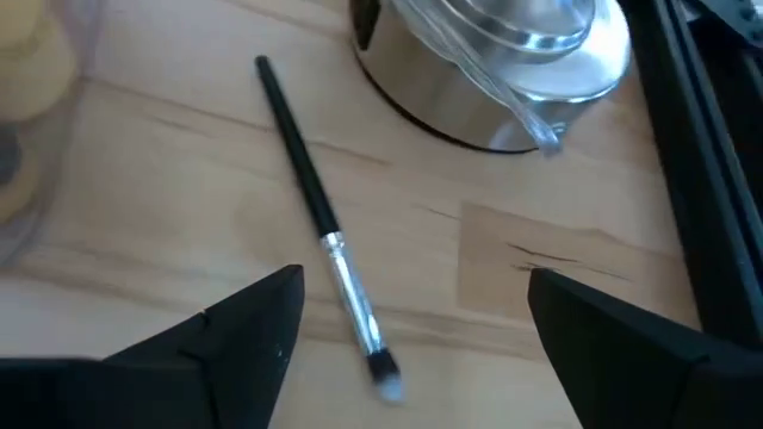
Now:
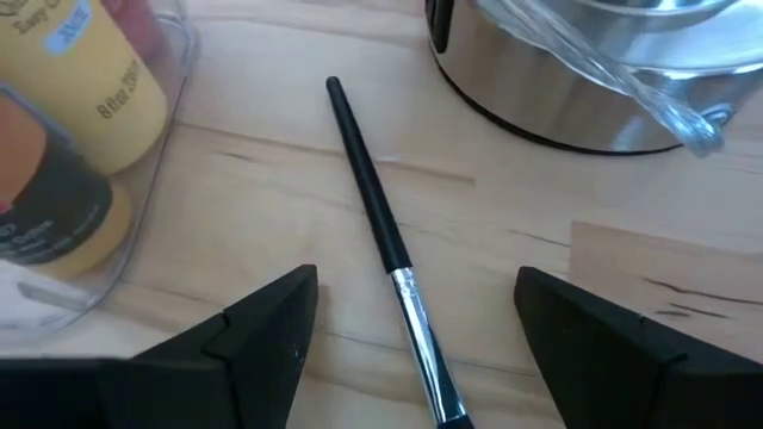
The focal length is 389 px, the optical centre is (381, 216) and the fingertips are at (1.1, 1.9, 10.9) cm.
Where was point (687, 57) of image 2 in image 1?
[542, 86]
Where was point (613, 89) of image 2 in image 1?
[499, 102]
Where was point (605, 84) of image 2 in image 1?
[494, 97]
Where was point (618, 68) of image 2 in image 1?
[503, 87]
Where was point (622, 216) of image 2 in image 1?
[496, 199]
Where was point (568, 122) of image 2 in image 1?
[461, 122]
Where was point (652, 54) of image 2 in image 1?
[520, 79]
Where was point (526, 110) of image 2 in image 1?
[430, 108]
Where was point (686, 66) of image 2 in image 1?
[541, 91]
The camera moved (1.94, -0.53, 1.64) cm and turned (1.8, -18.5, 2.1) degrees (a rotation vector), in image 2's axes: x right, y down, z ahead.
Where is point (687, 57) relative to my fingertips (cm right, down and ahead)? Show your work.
Match in image 1: (542, 86)
Lens distortion: small, but there's too little parallax to triangulate reliably
Depth ≈ 10.0 cm
Right of the camera = (x - centre x) * depth / focal length = (687 - 381) * 10.0 / 389 = 7.9 cm
Down from the camera = (y - centre y) * depth / focal length = (57 - 216) * 10.0 / 389 = -4.1 cm
From the fingertips = (right, down, depth) - fingertips = (7.9, -4.1, 10.0) - (1.1, 1.9, 10.9) = (6.8, -6.0, -0.9) cm
Between the fingers? no
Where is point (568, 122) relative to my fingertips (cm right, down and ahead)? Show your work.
Match in image 1: (461, 122)
Lens distortion: small
Corrected for the turn = (461, 122) rotated by (-1.8, 18.5, -2.1) degrees = (601, 118)
Disparity in x = 601 - 568 = 33 px
Pixels from centre = 601 - 381 = 220 px
Depth = (focal length * move right - pixels from centre * move ahead) / disparity = (389 * 1.94 - 220 * 1.64) / 33 = (754.66 - 360.8) / 33 = 393.86 / 33 = 11.9 cm
Right of the camera = (x - centre x) * depth / focal length = (568 - 381) * 11.9 / 389 = 5.7 cm
Down from the camera = (y - centre y) * depth / focal length = (122 - 216) * 11.9 / 389 = -2.9 cm
From the fingertips = (right, down, depth) - fingertips = (5.7, -2.9, 11.9) - (1.1, 1.9, 10.9) = (4.6, -4.8, 1.0) cm
Between the fingers? no
